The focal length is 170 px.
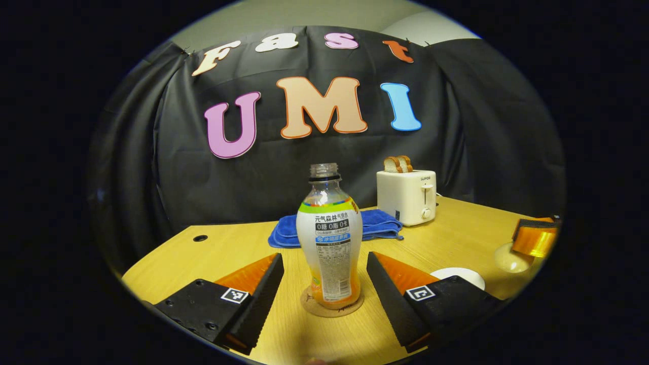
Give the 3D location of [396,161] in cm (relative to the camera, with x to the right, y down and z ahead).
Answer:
(20.3, -7.5, 42.1)

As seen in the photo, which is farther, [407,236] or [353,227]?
[407,236]

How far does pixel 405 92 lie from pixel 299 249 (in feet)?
2.829

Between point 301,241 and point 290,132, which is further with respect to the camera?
point 290,132

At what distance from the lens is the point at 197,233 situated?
0.392 m

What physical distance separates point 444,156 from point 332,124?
2.104ft

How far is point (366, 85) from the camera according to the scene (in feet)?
1.878

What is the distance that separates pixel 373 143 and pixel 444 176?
1.586 feet

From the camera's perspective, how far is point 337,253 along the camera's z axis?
0.122 m

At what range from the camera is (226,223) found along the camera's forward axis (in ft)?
1.818

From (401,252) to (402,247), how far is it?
0.023 metres

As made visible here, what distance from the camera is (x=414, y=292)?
62mm

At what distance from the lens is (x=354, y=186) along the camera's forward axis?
2.057 feet

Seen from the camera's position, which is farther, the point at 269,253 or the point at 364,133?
the point at 364,133

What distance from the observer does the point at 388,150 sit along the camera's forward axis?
24.91 inches

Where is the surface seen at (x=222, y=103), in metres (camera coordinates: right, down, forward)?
(-0.422, -0.384, 0.491)

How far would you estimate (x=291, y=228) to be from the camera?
38.5 cm

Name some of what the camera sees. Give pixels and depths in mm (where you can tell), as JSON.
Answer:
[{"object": "water bottle", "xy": [329, 238]}, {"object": "white saucer", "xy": [472, 277]}, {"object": "toaster", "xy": [406, 197], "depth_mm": 365}, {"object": "blue cloth", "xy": [377, 226], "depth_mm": 347}]
